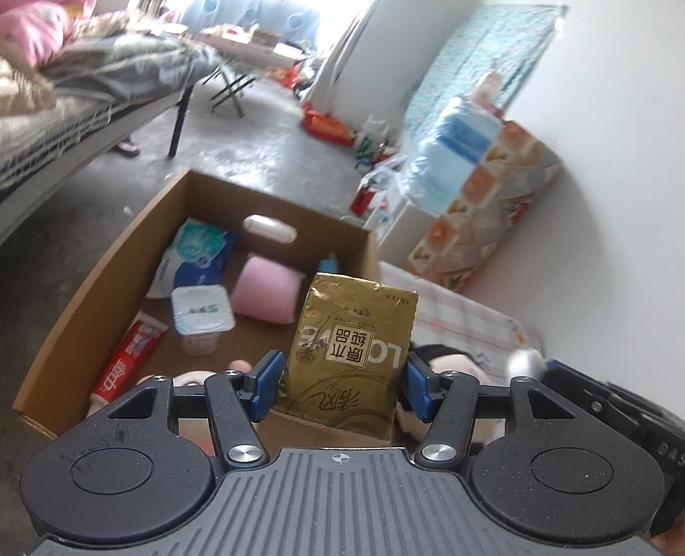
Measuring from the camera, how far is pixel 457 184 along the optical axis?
3.164 ft

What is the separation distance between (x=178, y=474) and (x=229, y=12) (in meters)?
4.033

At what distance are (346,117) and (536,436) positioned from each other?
100.16 inches

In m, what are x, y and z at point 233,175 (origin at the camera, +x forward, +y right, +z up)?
(1.349, -0.484, 0.455)

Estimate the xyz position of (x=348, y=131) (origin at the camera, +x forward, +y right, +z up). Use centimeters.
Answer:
(222.8, 4.4, 107.4)

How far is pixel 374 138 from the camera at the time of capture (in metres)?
2.162

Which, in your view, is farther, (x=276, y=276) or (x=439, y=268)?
(x=439, y=268)

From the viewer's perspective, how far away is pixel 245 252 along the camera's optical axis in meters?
0.460

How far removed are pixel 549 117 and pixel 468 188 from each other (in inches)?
17.07

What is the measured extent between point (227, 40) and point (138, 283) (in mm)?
2261

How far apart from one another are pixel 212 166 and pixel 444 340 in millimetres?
1262

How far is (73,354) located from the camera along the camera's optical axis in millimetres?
193

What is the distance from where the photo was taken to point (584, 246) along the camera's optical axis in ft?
2.015

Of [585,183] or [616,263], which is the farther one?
[585,183]

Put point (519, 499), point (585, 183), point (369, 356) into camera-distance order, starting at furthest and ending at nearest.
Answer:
point (585, 183) > point (369, 356) > point (519, 499)

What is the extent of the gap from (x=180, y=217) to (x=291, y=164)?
1.376 meters

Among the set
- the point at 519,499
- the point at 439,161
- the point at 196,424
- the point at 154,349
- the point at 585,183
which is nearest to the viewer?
the point at 519,499

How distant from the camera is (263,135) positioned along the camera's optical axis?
5.851 feet

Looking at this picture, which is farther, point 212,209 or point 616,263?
point 616,263

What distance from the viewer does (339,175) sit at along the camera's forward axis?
1814mm

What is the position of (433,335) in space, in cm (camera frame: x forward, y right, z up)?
(51.5, 14.8, -9.3)

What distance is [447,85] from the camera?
1578 mm

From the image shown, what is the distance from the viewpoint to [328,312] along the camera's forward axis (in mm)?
130
